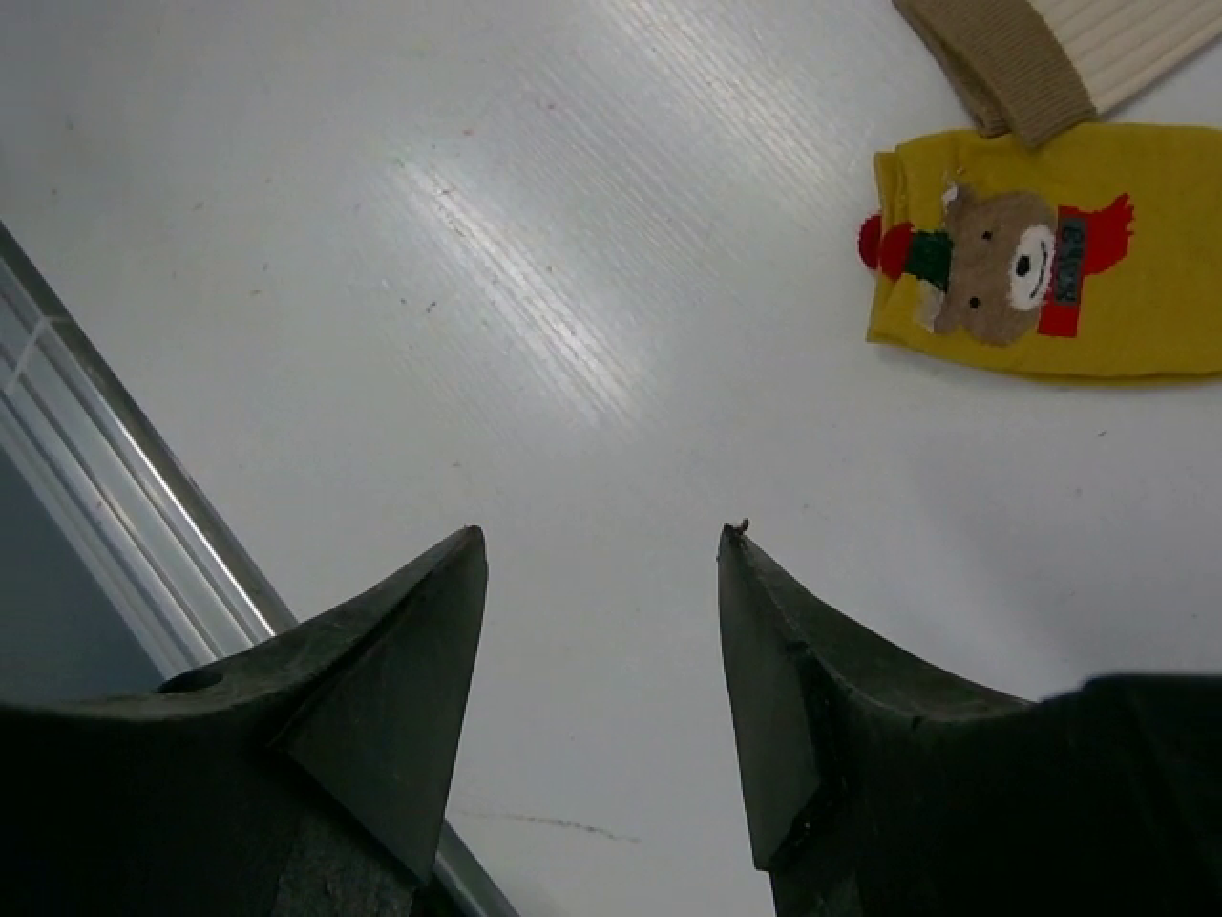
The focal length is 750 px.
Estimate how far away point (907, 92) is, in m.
0.27
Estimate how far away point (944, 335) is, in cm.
25.6
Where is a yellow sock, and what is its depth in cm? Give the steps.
Location: (1066, 256)
Opposite edges: (1040, 149), (1040, 373)
Span in pixels = 373 − 149 = 224 px
Actual span ≈ 7.4 cm
Depth = focal length × actual span / span in pixels = 750 × 7.4 / 224 = 24.8 cm
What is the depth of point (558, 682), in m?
0.35
